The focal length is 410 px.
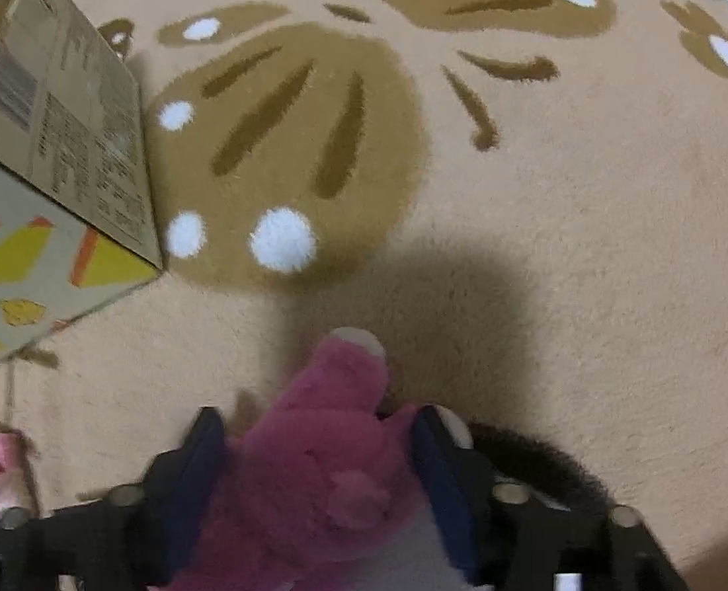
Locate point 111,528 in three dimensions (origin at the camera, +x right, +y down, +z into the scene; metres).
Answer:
(-0.047, 0.044, 0.057)

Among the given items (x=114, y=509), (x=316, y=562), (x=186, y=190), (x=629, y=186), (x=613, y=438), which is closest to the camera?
(x=114, y=509)

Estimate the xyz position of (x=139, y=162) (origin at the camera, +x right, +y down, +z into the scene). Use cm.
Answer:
(-10.7, -6.7, 16.9)

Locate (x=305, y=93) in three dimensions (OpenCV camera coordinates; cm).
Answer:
(-2.6, -9.9, 18.0)

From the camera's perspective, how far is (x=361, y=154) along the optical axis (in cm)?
16.6

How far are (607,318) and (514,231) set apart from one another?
0.161ft

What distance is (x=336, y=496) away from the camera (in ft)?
0.30

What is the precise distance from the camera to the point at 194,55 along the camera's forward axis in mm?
204

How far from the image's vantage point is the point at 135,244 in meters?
0.14

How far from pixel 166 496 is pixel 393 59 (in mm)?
204

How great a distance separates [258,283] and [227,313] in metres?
0.02

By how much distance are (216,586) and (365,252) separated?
12.3cm

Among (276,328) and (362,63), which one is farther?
(362,63)

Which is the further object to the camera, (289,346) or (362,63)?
(362,63)

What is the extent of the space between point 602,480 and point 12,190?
21.1 cm

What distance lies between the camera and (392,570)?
0.390ft

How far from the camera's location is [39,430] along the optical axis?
0.481 ft

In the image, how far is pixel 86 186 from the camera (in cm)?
11.5

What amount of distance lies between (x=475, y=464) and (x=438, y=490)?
11mm

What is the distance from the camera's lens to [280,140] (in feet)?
0.57

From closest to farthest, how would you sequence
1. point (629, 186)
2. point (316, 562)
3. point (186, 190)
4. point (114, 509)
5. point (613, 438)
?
point (114, 509) → point (316, 562) → point (613, 438) → point (629, 186) → point (186, 190)

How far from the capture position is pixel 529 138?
0.523 ft

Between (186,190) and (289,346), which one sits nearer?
(289,346)
